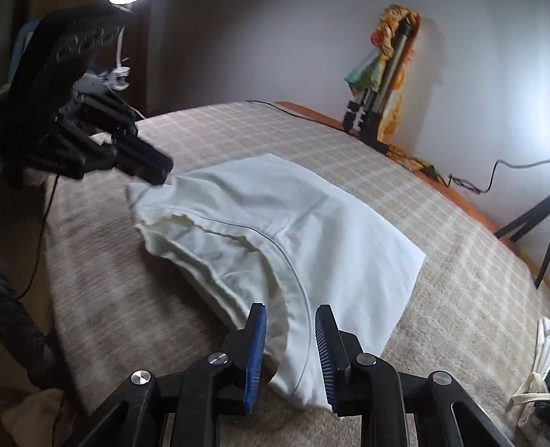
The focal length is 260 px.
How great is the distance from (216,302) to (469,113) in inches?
21.47

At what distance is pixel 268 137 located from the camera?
42.7 centimetres

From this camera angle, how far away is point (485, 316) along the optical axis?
19.9 centimetres

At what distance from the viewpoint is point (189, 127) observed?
0.43 meters

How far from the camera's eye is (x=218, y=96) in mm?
996

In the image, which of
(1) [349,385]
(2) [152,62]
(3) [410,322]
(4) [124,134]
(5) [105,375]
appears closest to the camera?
(1) [349,385]

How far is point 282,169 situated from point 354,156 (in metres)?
0.21

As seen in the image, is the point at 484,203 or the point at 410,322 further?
the point at 484,203

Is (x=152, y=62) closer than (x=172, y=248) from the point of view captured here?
No

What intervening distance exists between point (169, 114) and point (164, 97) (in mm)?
1248

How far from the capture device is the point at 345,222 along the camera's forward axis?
21.5cm

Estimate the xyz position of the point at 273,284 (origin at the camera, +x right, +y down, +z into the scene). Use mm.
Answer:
(-1, 39, 159)

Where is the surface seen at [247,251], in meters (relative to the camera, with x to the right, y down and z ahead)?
(-0.020, 0.020, 0.182)

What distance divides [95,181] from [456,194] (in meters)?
0.63

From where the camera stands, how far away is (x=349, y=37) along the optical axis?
1.608 ft

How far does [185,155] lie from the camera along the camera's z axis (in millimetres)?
340

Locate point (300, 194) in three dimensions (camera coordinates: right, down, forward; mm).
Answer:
(24, -28, 242)

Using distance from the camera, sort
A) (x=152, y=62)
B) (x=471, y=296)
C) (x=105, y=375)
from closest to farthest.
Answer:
(x=105, y=375) → (x=471, y=296) → (x=152, y=62)

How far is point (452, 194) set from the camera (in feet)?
1.39

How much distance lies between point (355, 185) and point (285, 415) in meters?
0.30

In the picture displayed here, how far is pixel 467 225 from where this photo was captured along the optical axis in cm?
33.5

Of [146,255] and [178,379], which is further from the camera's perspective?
[146,255]

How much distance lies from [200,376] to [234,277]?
10.3 cm
